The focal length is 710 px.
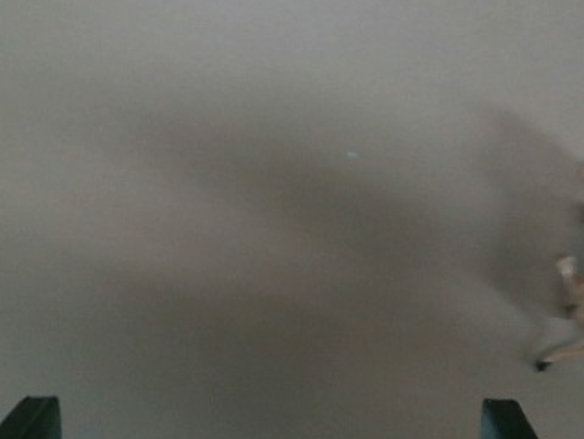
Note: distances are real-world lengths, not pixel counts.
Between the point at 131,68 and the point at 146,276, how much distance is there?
0.340 ft

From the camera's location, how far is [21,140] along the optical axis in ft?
1.130

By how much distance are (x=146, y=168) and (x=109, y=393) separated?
4.83 inches

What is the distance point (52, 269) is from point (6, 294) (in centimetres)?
2.8

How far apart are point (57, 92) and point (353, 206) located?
15.2 centimetres

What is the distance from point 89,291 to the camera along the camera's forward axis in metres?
0.367

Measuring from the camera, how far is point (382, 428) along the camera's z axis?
0.387m

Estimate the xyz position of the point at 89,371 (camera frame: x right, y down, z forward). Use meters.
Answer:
(-0.104, 0.077, 0.380)

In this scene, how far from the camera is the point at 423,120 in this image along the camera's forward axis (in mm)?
339

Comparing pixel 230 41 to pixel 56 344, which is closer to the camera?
pixel 230 41

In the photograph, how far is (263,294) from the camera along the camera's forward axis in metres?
0.366

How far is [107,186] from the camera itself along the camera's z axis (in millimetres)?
351

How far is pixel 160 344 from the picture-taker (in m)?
0.375

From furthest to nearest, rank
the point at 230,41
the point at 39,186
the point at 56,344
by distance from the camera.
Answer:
the point at 56,344 → the point at 39,186 → the point at 230,41

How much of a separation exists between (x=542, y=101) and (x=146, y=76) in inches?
7.50

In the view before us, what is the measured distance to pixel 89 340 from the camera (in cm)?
37.5

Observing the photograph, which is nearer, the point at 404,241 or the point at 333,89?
the point at 333,89

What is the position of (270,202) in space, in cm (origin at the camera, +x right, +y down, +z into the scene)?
(-1.0, -0.9, 35.2)

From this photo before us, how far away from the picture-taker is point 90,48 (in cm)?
33.1

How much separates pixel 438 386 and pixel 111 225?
0.187 meters

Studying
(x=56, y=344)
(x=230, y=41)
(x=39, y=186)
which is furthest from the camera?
(x=56, y=344)

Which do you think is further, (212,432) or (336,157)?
(212,432)

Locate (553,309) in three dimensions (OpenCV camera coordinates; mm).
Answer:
(134, 46, 366)
